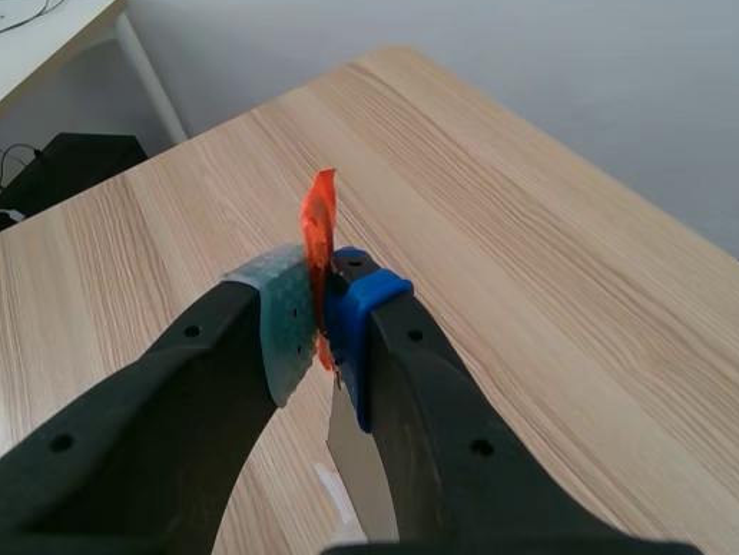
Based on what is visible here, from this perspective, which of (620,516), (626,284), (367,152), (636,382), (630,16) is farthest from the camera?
(630,16)

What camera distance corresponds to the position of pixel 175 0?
3.432 ft

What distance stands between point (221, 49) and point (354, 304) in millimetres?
1144

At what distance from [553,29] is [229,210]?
62.5cm

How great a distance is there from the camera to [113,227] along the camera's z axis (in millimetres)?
608

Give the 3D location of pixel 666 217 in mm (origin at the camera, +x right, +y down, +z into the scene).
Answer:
(263, -53, 489)

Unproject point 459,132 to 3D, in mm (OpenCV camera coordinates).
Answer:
(98, -159, 609)

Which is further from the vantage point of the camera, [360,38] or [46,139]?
[46,139]

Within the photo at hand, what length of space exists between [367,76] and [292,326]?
0.650m

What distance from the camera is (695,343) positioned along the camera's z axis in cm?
41.0

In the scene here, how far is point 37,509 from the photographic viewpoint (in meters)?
0.056

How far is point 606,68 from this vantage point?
906mm

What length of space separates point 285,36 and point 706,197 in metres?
0.851

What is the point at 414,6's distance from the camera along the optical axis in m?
0.923

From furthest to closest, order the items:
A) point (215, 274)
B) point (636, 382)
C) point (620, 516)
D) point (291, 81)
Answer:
point (291, 81) → point (215, 274) → point (636, 382) → point (620, 516)

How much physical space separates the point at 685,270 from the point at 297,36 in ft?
2.739

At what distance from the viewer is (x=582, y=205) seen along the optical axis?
513 millimetres

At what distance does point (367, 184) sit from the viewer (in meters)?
0.582

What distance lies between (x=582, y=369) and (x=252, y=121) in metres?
0.485

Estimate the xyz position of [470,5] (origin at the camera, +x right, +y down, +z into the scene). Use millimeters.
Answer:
(165, -445, 892)

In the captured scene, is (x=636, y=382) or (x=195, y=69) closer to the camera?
(x=636, y=382)

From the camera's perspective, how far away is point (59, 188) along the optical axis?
44.86 inches

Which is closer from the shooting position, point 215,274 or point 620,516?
point 620,516
